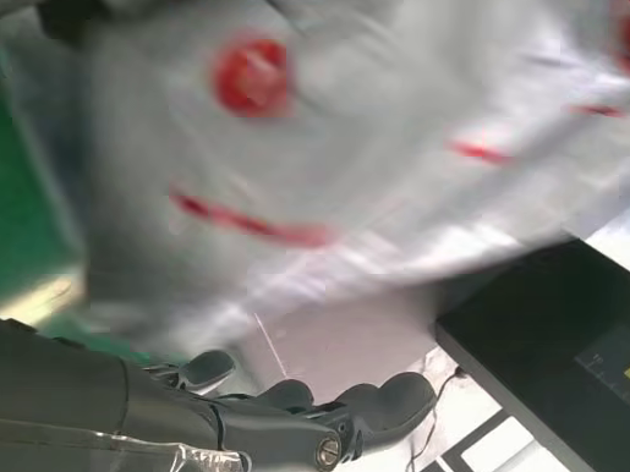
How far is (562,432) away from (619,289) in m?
0.134

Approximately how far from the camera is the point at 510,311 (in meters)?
0.430

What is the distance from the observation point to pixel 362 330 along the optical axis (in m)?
0.388

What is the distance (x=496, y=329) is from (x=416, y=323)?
6.3 centimetres

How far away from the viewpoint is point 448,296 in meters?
0.428

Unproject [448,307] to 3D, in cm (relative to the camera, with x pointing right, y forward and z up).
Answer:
(11.0, 43.8, -6.0)

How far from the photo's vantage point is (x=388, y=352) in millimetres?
426

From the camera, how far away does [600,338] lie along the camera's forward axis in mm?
397

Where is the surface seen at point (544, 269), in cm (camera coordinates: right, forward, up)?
(19.3, 44.9, -2.9)

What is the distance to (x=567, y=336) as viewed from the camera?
0.404 meters

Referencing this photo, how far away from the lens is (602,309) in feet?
1.352

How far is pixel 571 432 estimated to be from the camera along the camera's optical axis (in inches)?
13.95

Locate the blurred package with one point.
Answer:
(366, 143)

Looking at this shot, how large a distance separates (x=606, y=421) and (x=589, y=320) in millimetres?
81
